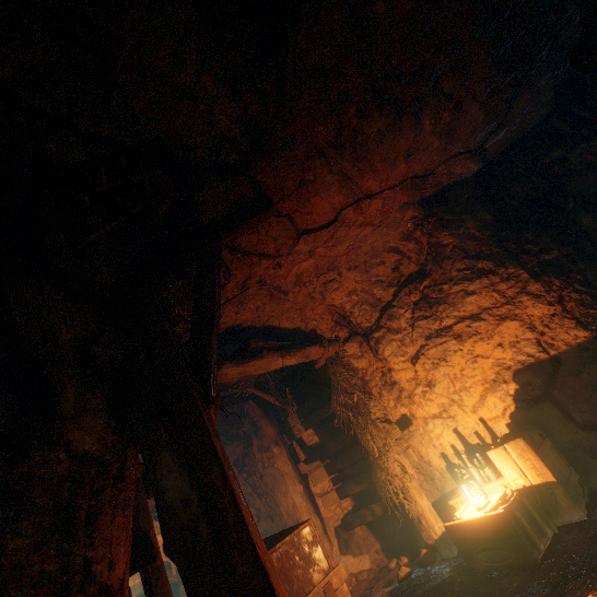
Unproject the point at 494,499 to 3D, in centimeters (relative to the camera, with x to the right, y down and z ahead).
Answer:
(263, 269, 472)

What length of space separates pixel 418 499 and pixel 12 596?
223 inches

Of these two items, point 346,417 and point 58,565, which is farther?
point 346,417

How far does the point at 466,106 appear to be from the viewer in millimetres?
3948

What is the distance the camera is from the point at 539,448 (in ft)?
15.5

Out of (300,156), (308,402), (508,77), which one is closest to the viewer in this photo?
(300,156)

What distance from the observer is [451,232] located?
548 centimetres

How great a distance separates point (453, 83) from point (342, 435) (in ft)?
20.6

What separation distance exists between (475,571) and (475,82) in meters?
6.05

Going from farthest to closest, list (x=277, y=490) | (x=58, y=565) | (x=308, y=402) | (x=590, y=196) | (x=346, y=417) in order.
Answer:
(x=277, y=490)
(x=308, y=402)
(x=346, y=417)
(x=590, y=196)
(x=58, y=565)

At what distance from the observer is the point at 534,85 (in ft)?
14.5

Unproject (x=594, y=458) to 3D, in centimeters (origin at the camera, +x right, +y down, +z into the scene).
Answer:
(404, 219, 478)

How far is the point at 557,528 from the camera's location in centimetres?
444

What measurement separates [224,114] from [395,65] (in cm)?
155

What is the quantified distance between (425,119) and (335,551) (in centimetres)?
791

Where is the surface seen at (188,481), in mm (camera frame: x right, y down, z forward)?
(-722, 1204, 2344)

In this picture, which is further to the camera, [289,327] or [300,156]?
[289,327]

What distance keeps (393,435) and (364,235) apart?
3.76 metres

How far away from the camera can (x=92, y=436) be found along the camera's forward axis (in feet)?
8.40

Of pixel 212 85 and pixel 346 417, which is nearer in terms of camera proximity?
pixel 212 85

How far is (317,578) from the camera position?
16.1 ft

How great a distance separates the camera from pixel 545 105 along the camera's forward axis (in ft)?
16.1

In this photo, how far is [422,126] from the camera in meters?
3.93
